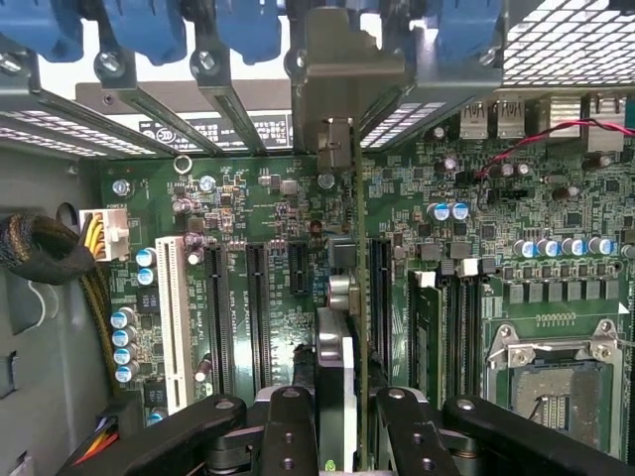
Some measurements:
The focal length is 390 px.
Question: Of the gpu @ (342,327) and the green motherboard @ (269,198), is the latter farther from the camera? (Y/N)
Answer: Y

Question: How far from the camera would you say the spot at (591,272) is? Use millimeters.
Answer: ~204 millimeters

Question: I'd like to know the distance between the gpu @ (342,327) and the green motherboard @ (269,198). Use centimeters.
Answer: ~8.5 centimeters

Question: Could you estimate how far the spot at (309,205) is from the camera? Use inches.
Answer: ~7.6 inches

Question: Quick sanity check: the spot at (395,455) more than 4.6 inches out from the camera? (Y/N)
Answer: N

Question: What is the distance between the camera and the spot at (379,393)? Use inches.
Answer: ~4.3 inches

